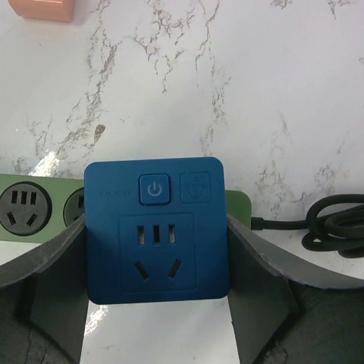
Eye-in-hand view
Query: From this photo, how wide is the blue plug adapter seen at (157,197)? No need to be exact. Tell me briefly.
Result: The true width of the blue plug adapter seen at (157,197) is 6 centimeters.
